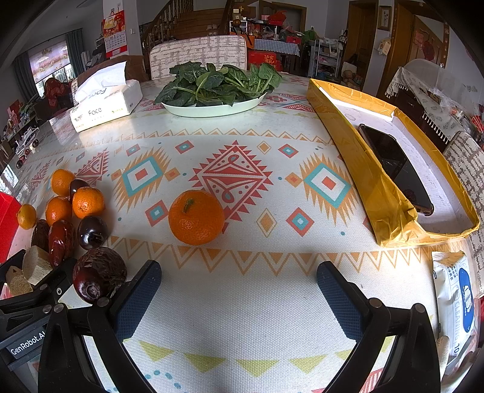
Sliding the orange at <195, 214> away from the phone at <387, 144>? Push it left or right, as the camera sees it?
A) right
B) left
=> B) left
To crop this photo so the orange at <195, 214> stays in but the phone at <387, 144> is cut off, which side should I trim from, left or right?
A) right
B) left
=> A) right
If the orange at <195, 214> and the phone at <387, 144> were lined up directly in front of the lens without changing how far each is from it, which would stay fully visible, the phone at <387, 144> or the orange at <195, 214>?
A) the orange
B) the phone
=> A) the orange
